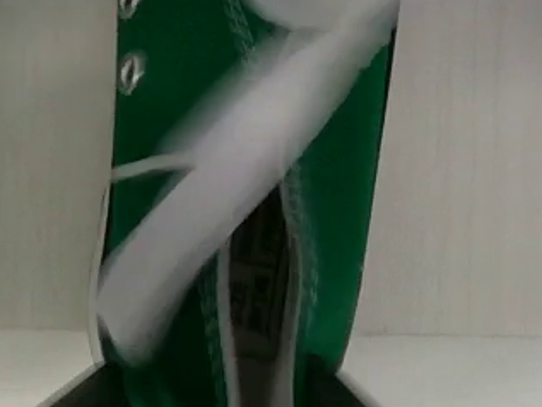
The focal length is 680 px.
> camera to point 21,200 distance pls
Roughly 18.5 cm from the viewpoint.
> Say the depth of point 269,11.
14.9 cm.
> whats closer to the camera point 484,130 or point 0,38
Point 0,38.
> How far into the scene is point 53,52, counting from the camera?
Estimated at 19.3 cm.
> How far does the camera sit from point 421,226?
21.7 cm.
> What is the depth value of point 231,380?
12.9 cm, roughly.
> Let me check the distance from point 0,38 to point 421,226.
Estimated: 13.6 cm.
